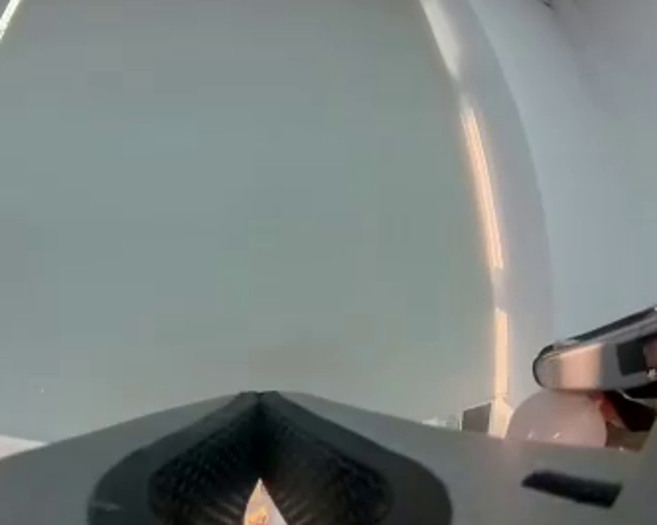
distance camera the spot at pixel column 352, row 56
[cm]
About 92.5 cm from the camera.
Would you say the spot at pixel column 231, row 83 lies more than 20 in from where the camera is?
yes
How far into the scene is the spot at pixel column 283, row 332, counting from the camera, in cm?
72.9 cm, roughly.
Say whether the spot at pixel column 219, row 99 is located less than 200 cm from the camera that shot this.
yes
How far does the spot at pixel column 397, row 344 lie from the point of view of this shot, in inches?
I'd say 33.4 in.
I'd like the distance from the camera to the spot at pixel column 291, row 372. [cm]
Approximately 72.6 cm.
